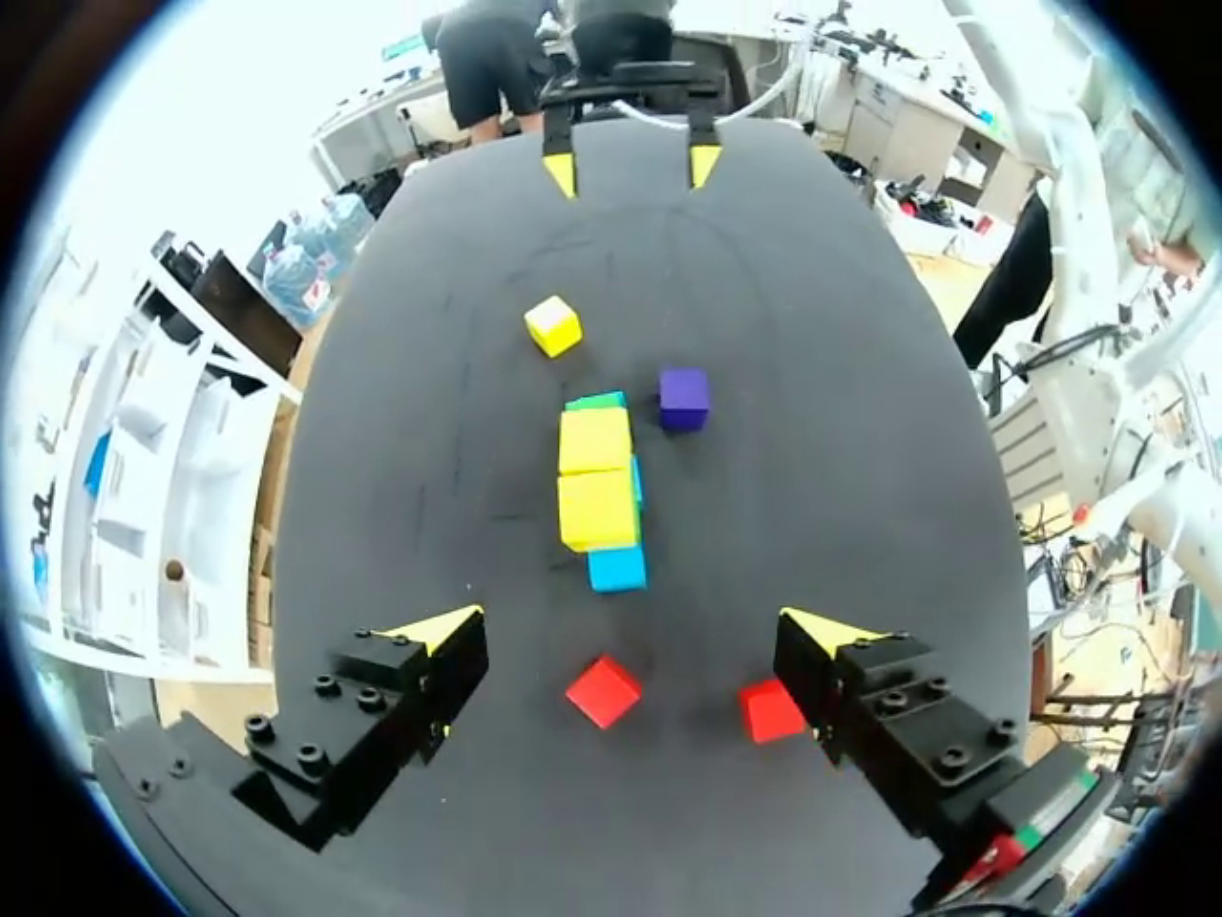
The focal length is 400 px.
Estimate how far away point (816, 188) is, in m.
0.386
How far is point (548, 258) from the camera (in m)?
0.355
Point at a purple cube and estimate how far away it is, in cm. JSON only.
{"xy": [684, 386], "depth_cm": 25.8}
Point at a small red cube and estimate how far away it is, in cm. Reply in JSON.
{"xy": [604, 692], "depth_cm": 19.8}
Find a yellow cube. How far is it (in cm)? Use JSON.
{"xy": [554, 323], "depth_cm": 28.4}
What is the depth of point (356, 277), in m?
0.388
